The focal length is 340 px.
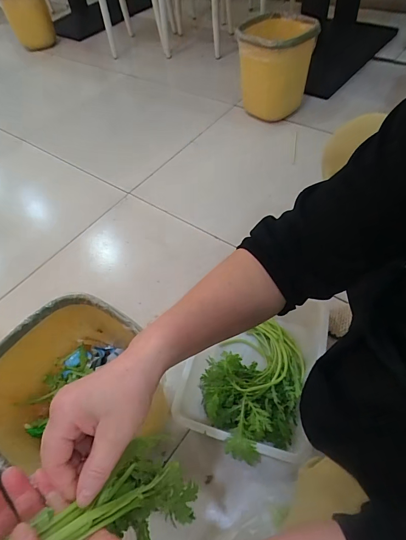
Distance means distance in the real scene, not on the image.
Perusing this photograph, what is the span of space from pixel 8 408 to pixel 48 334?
0.395 ft

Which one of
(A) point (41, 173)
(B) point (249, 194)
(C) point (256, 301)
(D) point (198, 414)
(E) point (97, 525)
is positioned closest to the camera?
(E) point (97, 525)

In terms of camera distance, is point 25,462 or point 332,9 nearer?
point 25,462

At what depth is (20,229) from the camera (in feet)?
5.256

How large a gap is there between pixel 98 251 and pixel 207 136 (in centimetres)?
55.5

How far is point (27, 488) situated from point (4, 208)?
153.4cm

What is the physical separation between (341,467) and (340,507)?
4.5 cm

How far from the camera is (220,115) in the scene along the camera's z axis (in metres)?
1.268

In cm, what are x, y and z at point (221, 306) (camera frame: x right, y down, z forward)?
(1.8, 3.5, 32.4)

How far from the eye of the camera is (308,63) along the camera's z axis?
1.074 m

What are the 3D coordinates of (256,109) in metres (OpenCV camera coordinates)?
(0.176, -0.529, 1.118)

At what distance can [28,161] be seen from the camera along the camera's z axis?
4.765 feet

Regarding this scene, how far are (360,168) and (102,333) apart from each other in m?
0.489

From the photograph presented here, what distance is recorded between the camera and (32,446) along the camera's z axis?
51.4 cm

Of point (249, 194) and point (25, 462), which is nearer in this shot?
point (25, 462)

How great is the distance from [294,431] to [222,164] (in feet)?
2.765

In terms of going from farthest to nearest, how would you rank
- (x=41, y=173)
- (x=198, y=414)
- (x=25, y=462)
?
(x=41, y=173) → (x=198, y=414) → (x=25, y=462)

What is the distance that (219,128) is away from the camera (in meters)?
1.192

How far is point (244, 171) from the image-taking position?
1.177 m

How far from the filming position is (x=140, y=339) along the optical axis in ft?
0.960

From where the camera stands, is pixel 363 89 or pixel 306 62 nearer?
pixel 306 62

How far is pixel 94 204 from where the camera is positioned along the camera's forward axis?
1.678 m

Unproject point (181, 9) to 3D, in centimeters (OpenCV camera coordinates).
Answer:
(-8.6, -105.6, 137.7)
